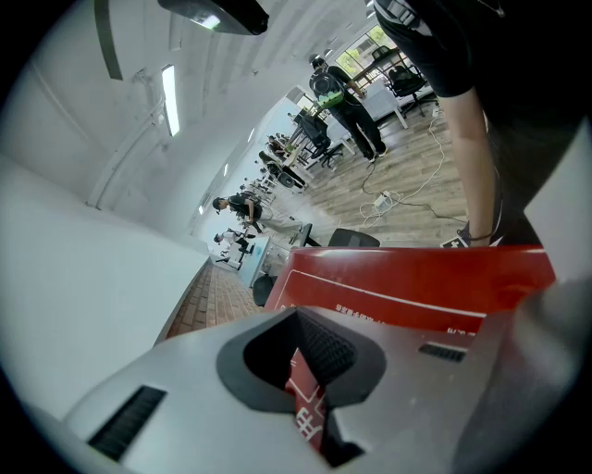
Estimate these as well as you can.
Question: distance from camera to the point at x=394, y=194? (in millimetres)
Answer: Around 1636mm.

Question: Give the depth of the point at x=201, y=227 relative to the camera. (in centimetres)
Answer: 340.8cm or so.

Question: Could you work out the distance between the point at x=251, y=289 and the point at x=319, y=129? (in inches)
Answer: It comes to 148.9in.

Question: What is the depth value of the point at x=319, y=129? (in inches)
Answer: I'd estimate 114.4in.

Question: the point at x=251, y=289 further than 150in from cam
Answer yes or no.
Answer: no

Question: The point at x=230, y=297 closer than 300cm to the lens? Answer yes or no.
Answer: yes

